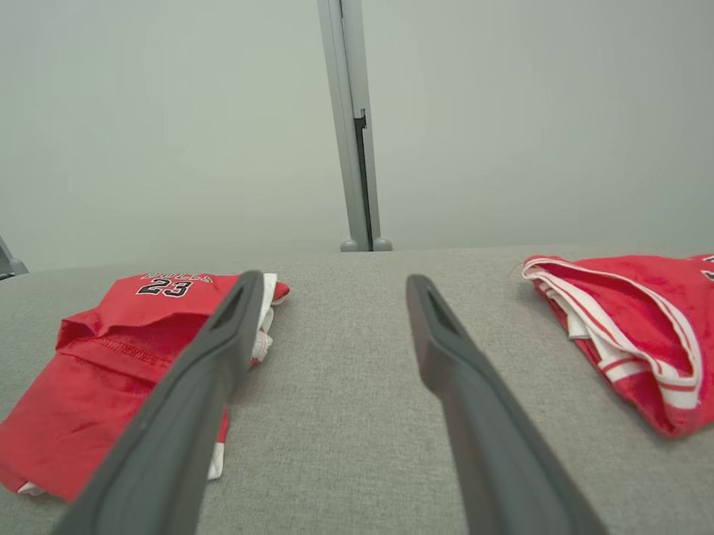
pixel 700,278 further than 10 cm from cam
Yes
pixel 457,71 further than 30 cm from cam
Yes
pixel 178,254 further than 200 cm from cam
No
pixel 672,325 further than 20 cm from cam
Yes
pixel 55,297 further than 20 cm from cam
Yes
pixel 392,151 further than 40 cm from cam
Yes
